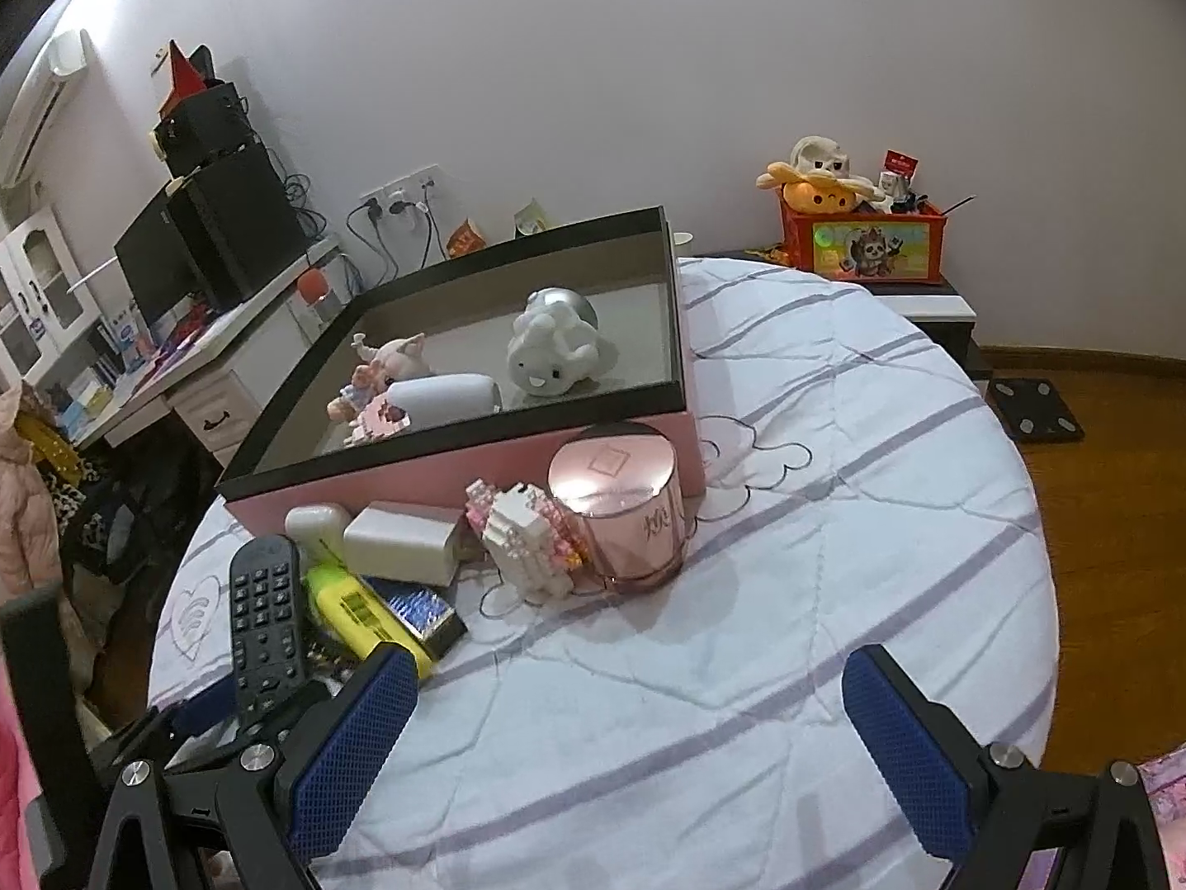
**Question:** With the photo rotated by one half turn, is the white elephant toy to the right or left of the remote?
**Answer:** Left.

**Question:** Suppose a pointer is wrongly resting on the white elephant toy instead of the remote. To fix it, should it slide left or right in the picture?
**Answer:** Left.

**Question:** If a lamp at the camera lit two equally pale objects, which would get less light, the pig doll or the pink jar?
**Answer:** The pig doll.

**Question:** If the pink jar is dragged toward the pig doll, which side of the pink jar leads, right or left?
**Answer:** Left.

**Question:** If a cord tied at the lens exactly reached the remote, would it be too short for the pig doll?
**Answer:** Yes.

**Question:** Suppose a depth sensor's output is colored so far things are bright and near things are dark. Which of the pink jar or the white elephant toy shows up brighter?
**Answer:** The white elephant toy.

